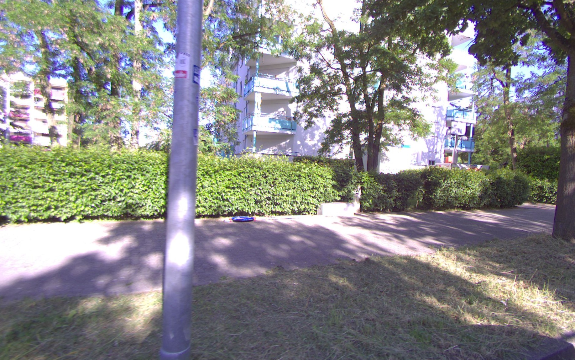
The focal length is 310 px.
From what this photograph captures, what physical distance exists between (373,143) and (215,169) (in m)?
10.7

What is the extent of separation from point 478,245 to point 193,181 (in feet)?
19.2

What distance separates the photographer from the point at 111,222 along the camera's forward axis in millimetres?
6621

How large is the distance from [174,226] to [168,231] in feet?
1.55

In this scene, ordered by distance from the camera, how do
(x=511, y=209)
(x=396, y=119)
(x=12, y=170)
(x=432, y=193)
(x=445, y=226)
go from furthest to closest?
(x=396, y=119)
(x=511, y=209)
(x=432, y=193)
(x=445, y=226)
(x=12, y=170)

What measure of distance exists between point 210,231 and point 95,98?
7999mm

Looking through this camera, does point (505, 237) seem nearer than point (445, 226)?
Yes

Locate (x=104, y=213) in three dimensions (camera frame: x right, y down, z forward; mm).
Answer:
(-4076, 715, 6931)

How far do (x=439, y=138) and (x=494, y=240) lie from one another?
26495 mm

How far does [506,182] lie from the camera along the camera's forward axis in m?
12.9

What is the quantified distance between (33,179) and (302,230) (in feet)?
17.4

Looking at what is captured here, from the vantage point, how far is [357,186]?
32.2 ft

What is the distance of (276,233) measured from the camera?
6175mm

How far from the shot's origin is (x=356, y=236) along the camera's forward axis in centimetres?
638

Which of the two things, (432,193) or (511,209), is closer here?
(432,193)

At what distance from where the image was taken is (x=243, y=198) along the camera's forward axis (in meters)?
7.84

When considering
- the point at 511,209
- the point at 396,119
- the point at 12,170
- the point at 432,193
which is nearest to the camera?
the point at 12,170

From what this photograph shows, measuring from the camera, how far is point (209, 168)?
7.56 metres

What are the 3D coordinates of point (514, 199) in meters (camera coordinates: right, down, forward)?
(10.34, 0.85, 13.86)

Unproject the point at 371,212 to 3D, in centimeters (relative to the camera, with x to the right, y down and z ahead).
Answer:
(265, 98, 971)

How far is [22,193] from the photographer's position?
19.3ft

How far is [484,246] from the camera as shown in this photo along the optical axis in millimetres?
5724

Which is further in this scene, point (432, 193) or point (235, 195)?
point (432, 193)
